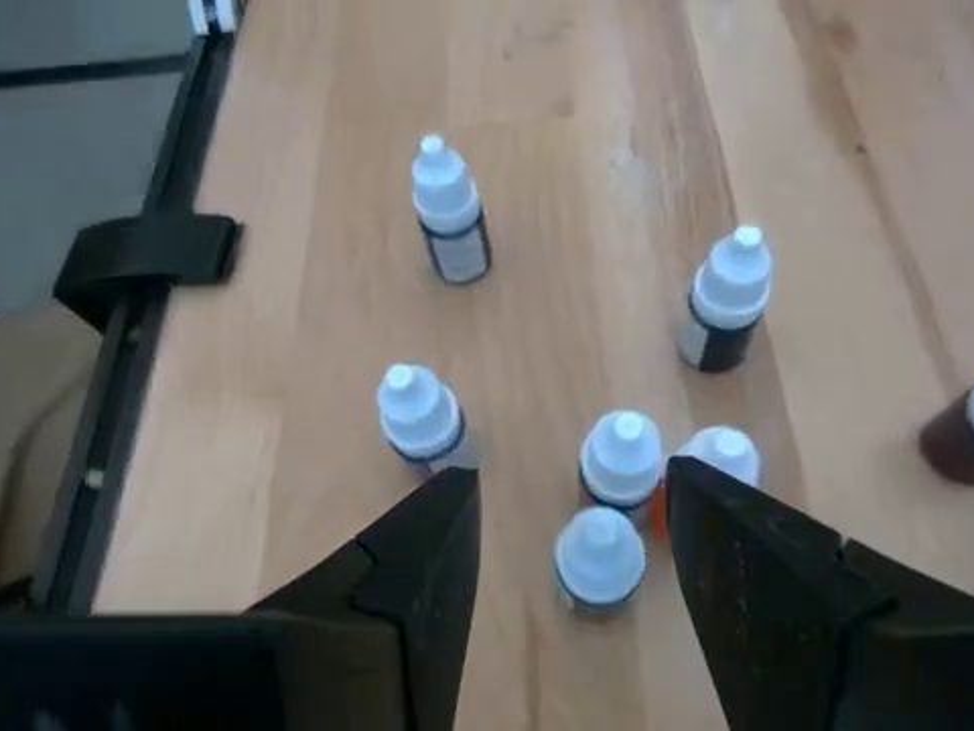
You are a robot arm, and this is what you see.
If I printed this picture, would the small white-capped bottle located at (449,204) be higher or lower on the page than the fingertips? higher
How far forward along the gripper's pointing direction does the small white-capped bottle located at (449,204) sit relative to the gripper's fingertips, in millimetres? 85 millimetres
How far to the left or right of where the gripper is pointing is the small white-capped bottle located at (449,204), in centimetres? left: 2.8 centimetres
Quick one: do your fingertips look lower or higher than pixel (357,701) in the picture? higher
